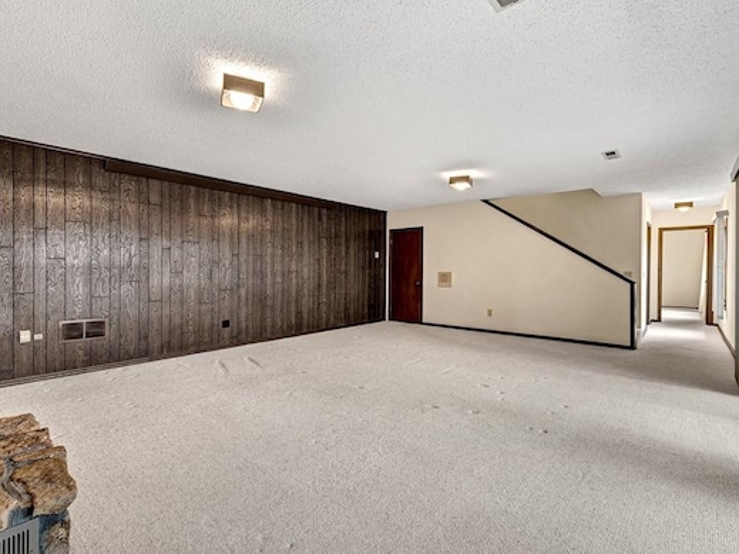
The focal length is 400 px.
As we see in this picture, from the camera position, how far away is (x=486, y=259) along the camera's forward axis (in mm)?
7452

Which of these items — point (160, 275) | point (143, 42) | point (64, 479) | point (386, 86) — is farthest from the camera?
point (160, 275)

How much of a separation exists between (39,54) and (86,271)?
2.70m

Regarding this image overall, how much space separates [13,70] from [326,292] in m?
5.38

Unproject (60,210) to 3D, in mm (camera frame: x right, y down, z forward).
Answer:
(-3288, -712, 4210)

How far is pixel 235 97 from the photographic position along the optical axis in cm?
268

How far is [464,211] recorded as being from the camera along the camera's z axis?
7.70 meters

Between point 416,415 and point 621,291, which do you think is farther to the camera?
point 621,291

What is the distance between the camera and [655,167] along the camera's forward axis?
4935mm

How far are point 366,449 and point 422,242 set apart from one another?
6.14 m

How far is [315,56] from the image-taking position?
234cm

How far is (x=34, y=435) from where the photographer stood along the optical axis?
6.71ft

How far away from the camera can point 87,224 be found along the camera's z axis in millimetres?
4410

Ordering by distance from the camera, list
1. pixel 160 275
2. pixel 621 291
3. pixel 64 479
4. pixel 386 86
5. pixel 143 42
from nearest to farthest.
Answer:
pixel 64 479, pixel 143 42, pixel 386 86, pixel 160 275, pixel 621 291

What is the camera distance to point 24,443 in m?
1.95

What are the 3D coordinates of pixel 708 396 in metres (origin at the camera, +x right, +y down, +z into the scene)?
(3.07, 1.08, 3.73)

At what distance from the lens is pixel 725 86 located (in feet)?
8.90

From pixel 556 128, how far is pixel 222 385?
3.90 m

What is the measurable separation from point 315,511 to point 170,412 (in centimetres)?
184

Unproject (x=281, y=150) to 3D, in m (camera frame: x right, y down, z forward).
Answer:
(-0.94, -1.34, 4.22)

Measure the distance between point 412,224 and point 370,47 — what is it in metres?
6.25

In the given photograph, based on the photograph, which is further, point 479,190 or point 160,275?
point 479,190

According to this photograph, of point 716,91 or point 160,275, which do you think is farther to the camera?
point 160,275
